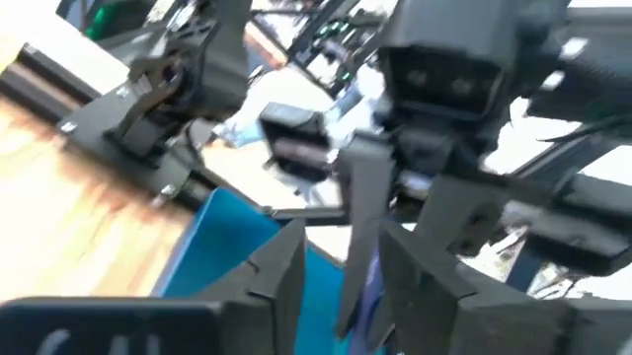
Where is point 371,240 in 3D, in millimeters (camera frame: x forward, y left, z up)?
(147, -25, -27)

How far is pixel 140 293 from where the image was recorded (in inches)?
11.06

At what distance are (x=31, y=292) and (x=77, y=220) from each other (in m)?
0.072

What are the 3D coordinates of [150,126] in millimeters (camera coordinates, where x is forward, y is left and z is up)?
(332, 175, 56)

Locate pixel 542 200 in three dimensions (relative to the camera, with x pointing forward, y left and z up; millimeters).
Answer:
(153, -109, -10)

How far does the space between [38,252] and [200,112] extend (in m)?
0.176

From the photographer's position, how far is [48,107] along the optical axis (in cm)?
31.8

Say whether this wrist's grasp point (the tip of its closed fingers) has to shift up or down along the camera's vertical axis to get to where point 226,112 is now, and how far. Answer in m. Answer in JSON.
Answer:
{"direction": "up", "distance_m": 0.091}

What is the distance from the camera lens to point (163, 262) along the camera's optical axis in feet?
1.037

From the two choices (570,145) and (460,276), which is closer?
(460,276)

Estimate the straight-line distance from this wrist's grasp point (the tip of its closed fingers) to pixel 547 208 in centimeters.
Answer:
11.5

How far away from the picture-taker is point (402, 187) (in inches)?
6.86

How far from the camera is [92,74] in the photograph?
1.310 feet

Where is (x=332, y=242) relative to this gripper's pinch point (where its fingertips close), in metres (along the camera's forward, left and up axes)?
(0.476, -0.016, -0.093)

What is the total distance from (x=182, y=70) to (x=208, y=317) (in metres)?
0.306

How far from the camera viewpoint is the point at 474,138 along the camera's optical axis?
0.157 metres

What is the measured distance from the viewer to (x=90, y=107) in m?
0.345

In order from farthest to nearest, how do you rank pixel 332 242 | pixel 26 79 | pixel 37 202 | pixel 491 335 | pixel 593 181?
pixel 332 242, pixel 26 79, pixel 37 202, pixel 593 181, pixel 491 335

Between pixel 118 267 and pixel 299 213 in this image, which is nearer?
pixel 118 267

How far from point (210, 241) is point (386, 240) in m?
0.308

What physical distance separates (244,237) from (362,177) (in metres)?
0.254

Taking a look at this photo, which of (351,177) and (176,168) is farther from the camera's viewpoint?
(176,168)

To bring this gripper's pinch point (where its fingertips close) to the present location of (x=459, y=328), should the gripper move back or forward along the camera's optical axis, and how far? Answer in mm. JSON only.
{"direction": "back", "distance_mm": 51}

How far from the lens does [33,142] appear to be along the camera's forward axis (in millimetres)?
297

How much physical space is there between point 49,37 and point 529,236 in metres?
0.550

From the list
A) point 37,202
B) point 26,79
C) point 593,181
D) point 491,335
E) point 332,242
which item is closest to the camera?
point 491,335

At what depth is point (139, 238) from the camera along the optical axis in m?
0.314
